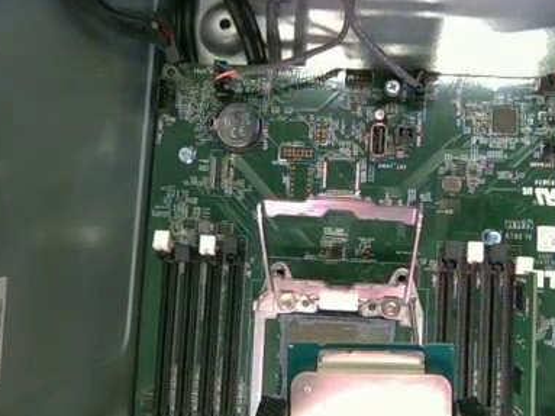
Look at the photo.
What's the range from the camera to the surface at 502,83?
25.5 centimetres.
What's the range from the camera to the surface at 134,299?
26.8 centimetres.
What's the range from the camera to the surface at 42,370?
20.0 centimetres.
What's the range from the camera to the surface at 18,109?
17.3 centimetres.
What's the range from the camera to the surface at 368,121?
26.3 centimetres.
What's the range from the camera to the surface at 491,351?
24.7 centimetres.
